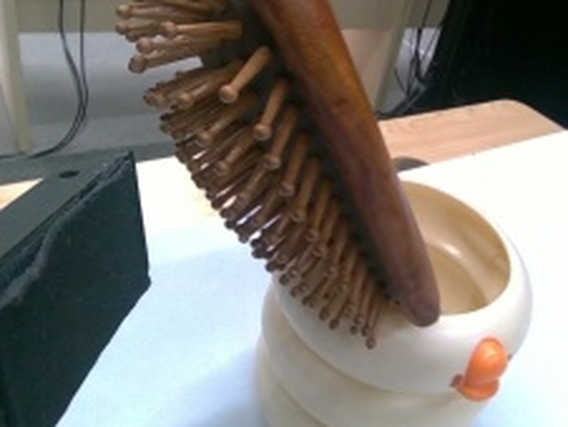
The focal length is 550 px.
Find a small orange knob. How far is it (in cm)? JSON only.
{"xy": [478, 370], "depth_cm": 17.9}
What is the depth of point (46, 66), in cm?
141.8
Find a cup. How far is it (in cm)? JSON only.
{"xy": [393, 360], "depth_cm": 18.0}
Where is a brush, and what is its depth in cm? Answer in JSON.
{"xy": [307, 129], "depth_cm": 11.1}
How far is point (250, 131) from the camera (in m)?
0.110
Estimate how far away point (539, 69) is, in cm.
143.7
